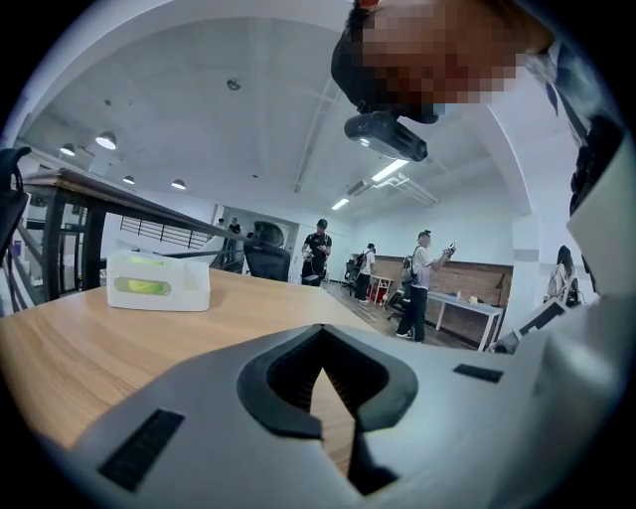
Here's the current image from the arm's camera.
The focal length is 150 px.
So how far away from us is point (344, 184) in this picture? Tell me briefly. The depth of point (344, 184) is 156.6 in.
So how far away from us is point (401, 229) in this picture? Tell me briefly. The depth of point (401, 229) is 141.2 in.
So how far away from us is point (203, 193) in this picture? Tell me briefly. The depth of point (203, 193) is 147.0 in.
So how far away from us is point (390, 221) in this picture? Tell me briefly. The depth of point (390, 221) is 157.4 in.
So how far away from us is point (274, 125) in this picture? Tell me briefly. The depth of point (274, 125) is 90.7 in.
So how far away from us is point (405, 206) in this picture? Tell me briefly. The depth of point (405, 206) is 139.5 in.
